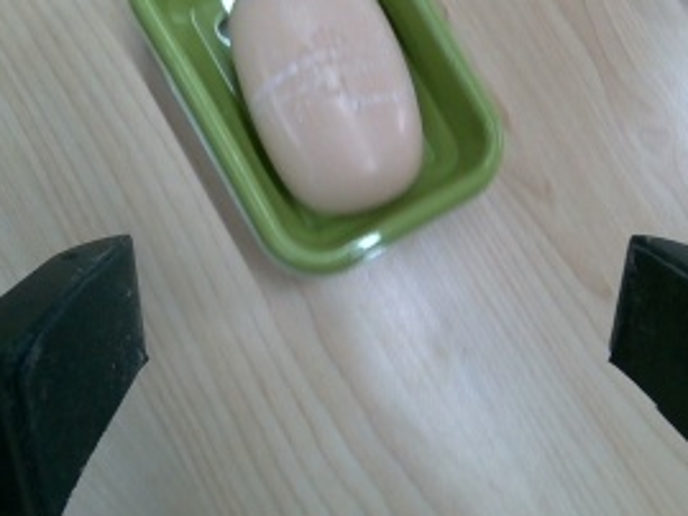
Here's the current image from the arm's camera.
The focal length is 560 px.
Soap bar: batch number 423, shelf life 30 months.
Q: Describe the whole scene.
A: A camera looks down at a pale wood-grain surface, with a green rounded rectangular dish near the top, cut off by the edge of the frame. The dish holds a smooth, peach-coloured oval bar that looks like soap. Two dark gripper fingers reach in from the left and right edges, with nothing between them but the bare surface.
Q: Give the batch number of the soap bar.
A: The soap bar's batch number is 423.
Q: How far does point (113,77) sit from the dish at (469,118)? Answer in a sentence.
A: Measured in 3D, the distance from the dish at (469,118) to point (113,77) is 13.6 centimeters.
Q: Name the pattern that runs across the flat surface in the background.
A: Pale wood grain
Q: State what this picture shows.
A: A peach-coloured bar of soap sits in a green dish on a light wood-grain surface, with two dark gripper fingers at the sides.
